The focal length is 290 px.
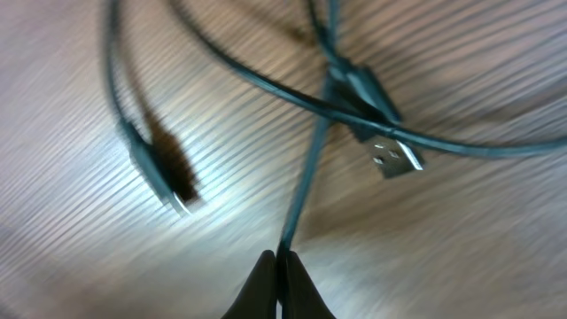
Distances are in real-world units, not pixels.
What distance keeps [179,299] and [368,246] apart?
0.090 m

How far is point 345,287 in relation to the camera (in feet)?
0.351

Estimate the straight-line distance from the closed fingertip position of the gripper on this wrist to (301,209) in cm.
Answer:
2.1

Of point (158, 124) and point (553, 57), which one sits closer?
point (553, 57)

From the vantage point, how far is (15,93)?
0.134 m

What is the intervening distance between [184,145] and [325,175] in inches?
2.22

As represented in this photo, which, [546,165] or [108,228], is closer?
[546,165]

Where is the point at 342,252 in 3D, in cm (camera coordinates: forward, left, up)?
(10.4, -2.2, -3.4)

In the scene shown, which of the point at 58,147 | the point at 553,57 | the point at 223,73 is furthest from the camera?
the point at 58,147

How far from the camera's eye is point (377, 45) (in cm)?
8.7

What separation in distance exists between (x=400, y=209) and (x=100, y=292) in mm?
151

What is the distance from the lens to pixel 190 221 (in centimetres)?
12.0

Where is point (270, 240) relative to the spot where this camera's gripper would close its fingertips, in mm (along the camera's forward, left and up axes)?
(17, 4, 3)

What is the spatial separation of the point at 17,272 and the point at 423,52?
0.750ft

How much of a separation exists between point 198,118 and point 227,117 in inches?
0.49

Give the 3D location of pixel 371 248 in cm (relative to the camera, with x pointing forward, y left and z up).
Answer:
(10.1, -3.2, -3.2)

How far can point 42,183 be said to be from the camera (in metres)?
0.142

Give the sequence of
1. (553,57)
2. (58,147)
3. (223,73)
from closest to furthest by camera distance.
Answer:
(553,57), (223,73), (58,147)

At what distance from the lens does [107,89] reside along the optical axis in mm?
119

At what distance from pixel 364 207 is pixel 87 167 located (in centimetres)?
12.3

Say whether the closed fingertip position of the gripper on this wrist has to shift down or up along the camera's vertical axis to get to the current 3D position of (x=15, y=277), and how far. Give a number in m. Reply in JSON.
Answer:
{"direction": "down", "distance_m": 0.033}

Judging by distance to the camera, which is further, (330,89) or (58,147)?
(58,147)

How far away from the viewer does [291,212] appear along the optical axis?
0.107 metres

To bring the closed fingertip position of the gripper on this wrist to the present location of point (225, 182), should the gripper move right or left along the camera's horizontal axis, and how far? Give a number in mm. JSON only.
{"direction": "left", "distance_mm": 21}

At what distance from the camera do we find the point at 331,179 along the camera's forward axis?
0.100 metres

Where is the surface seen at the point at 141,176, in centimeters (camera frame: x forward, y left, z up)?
(12.3, 6.0, -0.8)

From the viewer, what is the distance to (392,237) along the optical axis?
0.322 ft
